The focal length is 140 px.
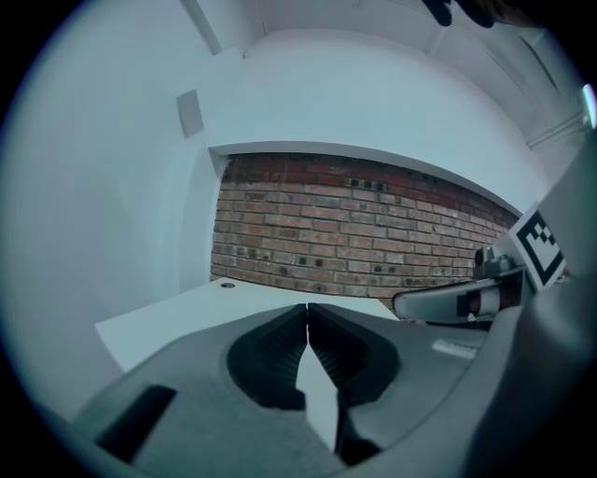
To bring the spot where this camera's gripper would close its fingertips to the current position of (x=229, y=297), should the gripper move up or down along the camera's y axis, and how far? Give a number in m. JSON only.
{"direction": "down", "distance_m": 0.168}

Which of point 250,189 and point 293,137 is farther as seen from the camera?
point 250,189

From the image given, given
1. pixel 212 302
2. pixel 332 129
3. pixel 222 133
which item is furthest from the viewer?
pixel 222 133

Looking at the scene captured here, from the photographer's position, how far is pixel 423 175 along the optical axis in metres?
0.609

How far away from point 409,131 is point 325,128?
15.78 inches

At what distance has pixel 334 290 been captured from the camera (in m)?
0.635

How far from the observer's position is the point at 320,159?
0.662 m

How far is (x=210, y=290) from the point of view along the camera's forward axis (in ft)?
1.616

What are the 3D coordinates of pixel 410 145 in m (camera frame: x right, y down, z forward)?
(0.493, -0.420, 0.466)

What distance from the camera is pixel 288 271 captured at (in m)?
0.656

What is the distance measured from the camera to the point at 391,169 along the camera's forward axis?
0.628 metres

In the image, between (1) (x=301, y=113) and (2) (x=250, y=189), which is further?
(2) (x=250, y=189)

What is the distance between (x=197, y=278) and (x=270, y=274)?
1.260 feet

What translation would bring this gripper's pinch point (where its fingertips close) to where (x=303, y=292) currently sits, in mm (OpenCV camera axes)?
(6, 203, 532)

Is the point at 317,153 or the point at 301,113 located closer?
the point at 301,113

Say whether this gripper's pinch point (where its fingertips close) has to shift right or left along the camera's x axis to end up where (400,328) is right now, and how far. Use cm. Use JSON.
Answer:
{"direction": "right", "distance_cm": 4.1}

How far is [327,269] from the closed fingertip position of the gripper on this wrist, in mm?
552

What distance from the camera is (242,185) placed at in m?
0.693

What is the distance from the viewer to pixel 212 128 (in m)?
0.542

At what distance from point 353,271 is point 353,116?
0.707 m

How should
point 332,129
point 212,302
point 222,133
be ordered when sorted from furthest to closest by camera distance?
1. point 222,133
2. point 332,129
3. point 212,302

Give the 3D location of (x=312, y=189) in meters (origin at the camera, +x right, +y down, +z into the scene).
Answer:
(0.060, -0.242, 0.662)

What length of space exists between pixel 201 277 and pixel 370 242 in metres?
0.876

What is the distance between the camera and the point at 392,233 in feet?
2.040

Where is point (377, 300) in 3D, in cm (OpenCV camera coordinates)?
(36.3, 29.2, 59.0)

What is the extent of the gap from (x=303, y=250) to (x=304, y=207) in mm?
204

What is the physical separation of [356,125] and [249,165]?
22.32 inches
